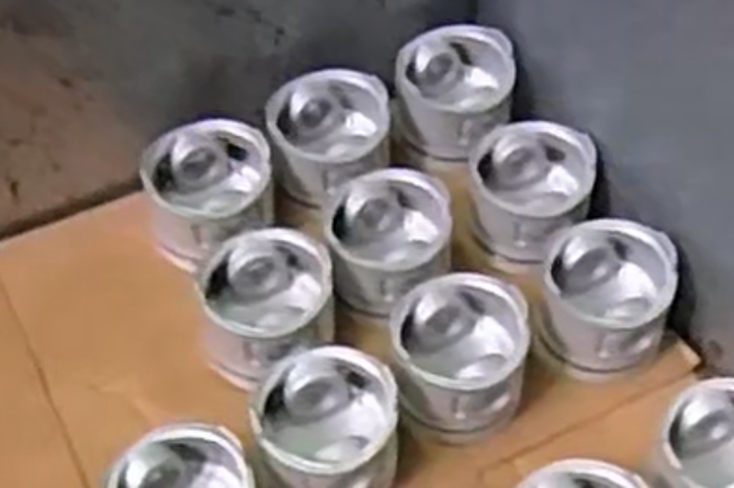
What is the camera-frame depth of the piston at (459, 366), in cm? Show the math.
Edges: (459, 272), (459, 440)
Actual size parallel to the image plane ≈ 13.0 cm
Size in pixels = 440 - 272 = 168 px
Focal length ≈ 1260 px
Distance = focal length × actual size / size in pixels = 1260 × 13.0 / 168 = 97.5 cm
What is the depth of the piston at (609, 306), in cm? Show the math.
Edges: (608, 218), (608, 374)
Actual size parallel to the image plane ≈ 12.3 cm
Size in pixels = 374 - 218 = 156 px
Distance = focal length × actual size / size in pixels = 1260 × 12.3 / 156 = 99.3 cm
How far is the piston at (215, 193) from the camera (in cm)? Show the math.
Edges: (194, 122), (193, 269)
Actual size parallel to the image plane ≈ 12.4 cm
Size in pixels = √((194 - 193)² + (269 - 122)²) = 147 px
Distance = focal length × actual size / size in pixels = 1260 × 12.4 / 147 = 106.3 cm
